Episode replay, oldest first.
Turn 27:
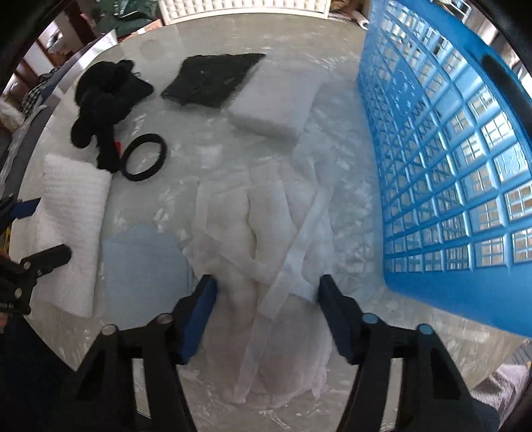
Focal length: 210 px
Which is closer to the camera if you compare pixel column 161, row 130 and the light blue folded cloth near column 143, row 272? light blue folded cloth near column 143, row 272
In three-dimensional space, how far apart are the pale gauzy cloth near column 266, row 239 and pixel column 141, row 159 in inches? 5.0
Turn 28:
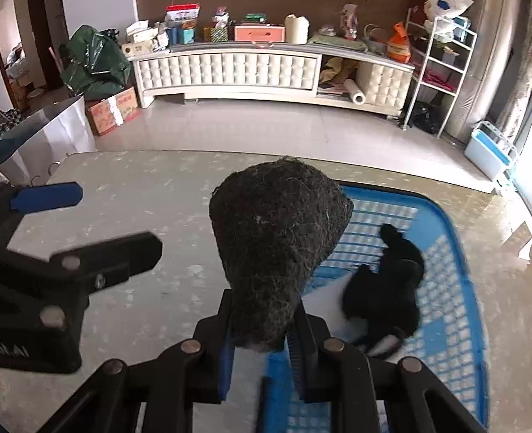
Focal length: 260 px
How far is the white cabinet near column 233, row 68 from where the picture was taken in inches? 49.8
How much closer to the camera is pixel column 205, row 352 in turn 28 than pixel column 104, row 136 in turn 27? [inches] 2.4
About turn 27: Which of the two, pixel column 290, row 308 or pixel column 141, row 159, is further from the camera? pixel column 141, row 159
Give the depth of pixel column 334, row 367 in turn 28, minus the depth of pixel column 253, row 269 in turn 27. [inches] -1.8
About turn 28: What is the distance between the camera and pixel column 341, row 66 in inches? 55.1
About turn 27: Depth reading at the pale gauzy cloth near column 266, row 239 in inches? 4.5
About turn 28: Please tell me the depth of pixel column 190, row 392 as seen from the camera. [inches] 2.3
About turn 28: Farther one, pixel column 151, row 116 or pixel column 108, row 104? pixel column 151, row 116
